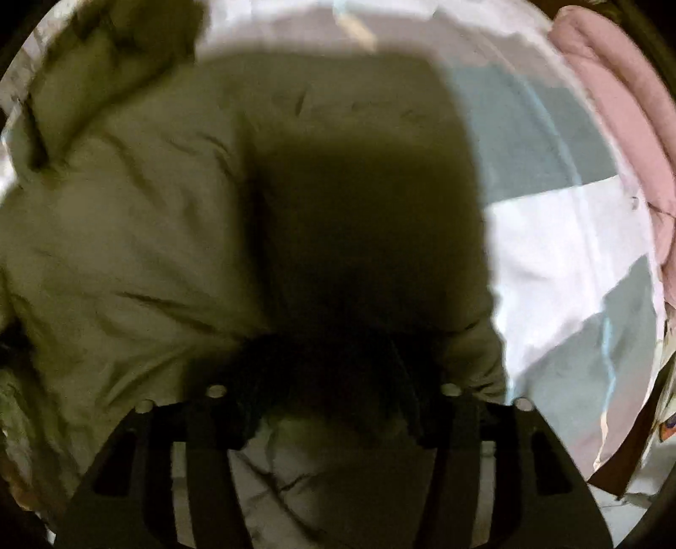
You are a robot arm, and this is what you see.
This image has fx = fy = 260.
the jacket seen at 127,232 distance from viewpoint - 10.2cm
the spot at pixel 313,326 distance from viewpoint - 11.2cm
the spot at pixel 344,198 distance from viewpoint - 11.5cm
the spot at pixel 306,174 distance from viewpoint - 11.6cm
